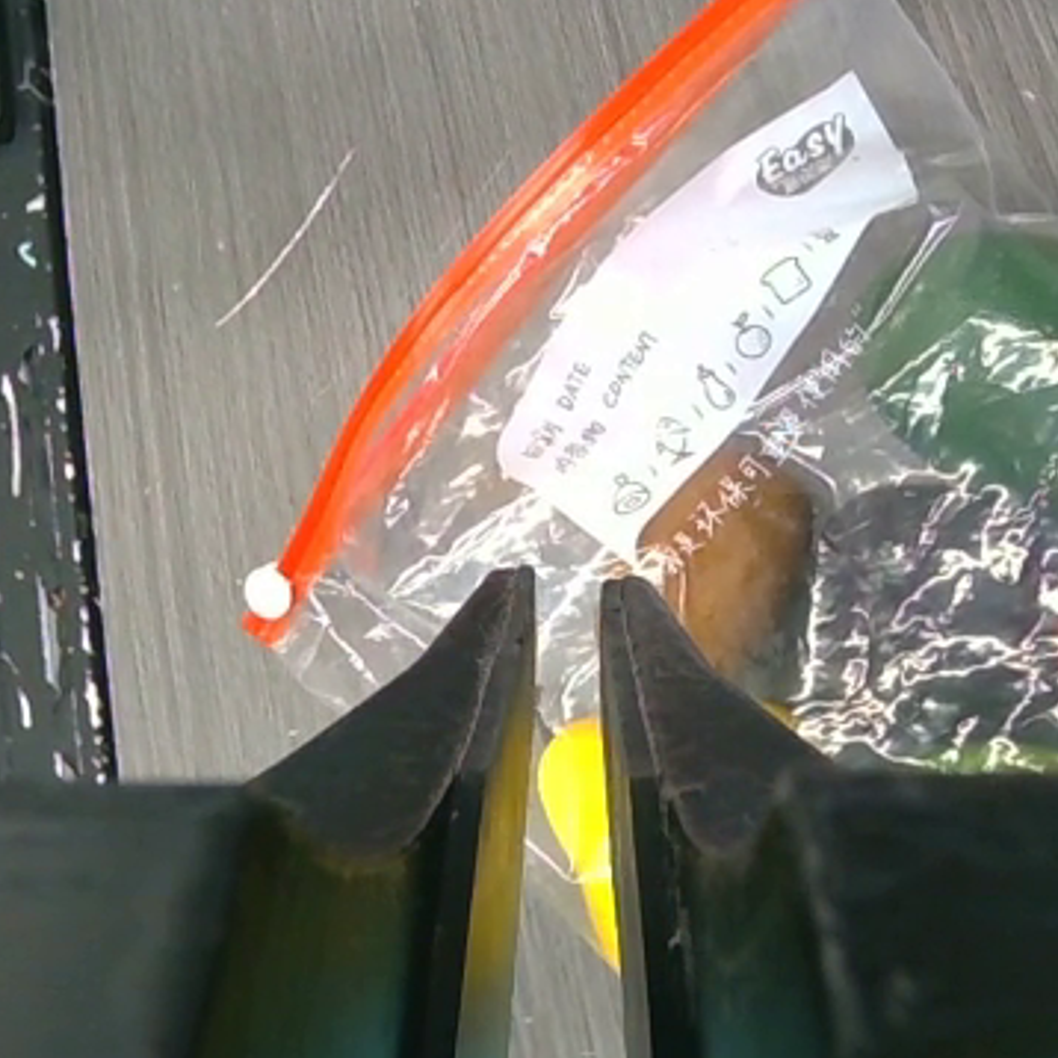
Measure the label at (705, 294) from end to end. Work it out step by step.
Real span ≈ 13.1 cm
Endpoints: (541, 499), (868, 94)
Span in the image = √((868 − 541)² + (499 − 94)²) = 521 px
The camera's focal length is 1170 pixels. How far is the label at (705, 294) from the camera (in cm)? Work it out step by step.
Distance = focal length × real span / span in the image = 1170 × 13.1 / 521 = 29.4 cm
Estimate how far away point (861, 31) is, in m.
0.28
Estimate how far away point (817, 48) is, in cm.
27.5
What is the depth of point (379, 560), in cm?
33.5
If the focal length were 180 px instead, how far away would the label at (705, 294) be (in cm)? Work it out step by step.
Distance = focal length × real span / span in the image = 180 × 13.1 / 521 = 4.5 cm
